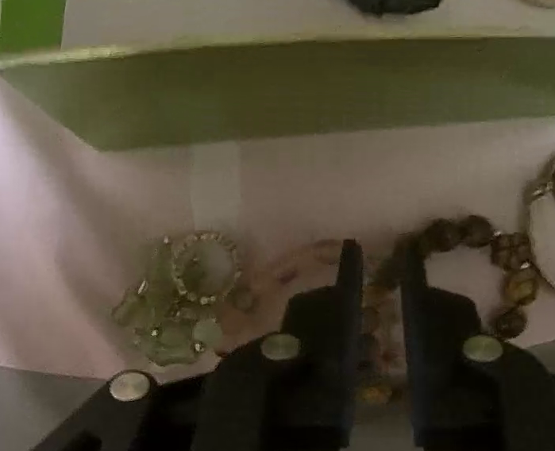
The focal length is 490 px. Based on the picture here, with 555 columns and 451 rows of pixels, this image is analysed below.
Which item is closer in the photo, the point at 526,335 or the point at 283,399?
the point at 283,399

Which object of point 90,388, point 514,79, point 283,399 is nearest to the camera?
point 283,399

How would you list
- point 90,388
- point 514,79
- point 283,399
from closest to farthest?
point 283,399
point 514,79
point 90,388

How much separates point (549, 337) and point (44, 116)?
188 millimetres

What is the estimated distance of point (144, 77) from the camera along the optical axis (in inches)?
3.67

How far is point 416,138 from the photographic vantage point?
0.503 ft

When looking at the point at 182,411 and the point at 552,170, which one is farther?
the point at 552,170

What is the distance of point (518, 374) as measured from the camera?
0.226 feet

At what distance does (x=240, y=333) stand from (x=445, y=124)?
0.309 feet

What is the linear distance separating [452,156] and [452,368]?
94 mm

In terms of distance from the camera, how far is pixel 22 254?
0.478ft

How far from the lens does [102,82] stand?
0.308ft

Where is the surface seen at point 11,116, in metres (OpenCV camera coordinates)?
(-0.094, -0.032, 0.148)

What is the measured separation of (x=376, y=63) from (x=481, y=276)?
90 mm

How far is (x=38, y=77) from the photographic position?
8.7 centimetres

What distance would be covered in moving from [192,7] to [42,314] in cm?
11.4

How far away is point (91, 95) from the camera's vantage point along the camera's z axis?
0.100 metres

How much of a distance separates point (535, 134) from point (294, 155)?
8.7 cm

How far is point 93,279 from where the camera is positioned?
0.480ft

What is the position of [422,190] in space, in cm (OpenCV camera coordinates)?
(4.7, -1.1, 15.2)

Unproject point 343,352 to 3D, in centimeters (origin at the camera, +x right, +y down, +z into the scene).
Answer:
(1.1, 2.2, 8.3)

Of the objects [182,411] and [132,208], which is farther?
[132,208]

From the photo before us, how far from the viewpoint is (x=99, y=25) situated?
151 mm
